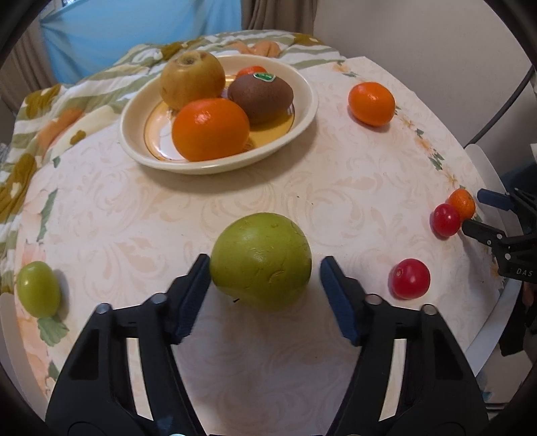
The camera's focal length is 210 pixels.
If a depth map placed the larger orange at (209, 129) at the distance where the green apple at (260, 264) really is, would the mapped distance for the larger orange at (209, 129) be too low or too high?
Too low.
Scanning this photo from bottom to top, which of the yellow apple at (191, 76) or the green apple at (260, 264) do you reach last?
The yellow apple.
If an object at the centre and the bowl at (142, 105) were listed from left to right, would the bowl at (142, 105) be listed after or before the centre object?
Before.
